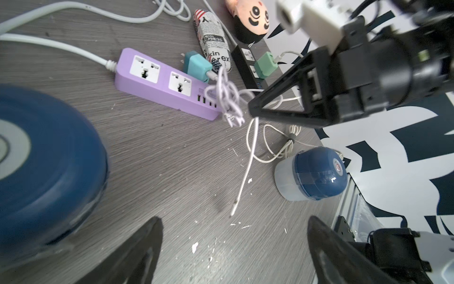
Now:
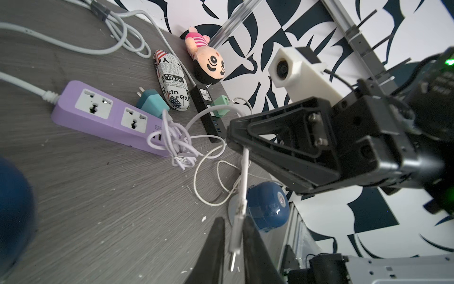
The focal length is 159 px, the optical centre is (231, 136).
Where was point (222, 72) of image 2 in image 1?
[266, 26]
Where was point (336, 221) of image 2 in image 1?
[411, 199]
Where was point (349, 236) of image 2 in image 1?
[427, 217]
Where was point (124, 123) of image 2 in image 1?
[171, 87]
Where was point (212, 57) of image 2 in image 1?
[254, 8]
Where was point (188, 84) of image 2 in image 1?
[229, 44]
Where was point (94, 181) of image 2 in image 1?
[152, 140]
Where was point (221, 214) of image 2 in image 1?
[266, 178]
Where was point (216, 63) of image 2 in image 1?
[259, 15]
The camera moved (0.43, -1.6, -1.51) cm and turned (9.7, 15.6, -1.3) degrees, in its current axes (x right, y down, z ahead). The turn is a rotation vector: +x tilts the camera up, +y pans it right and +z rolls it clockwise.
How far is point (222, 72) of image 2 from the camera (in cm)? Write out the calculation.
Match in image 1: (266, 26)
Lens distortion: small, but non-square pixels can throw off triangulation
Depth by eye ~ 53.3 cm
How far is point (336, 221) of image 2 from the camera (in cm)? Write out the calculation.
Match in image 1: (411, 199)
Lens distortion: small, but non-square pixels can throw off triangulation
Depth by eye ~ 60.3 cm
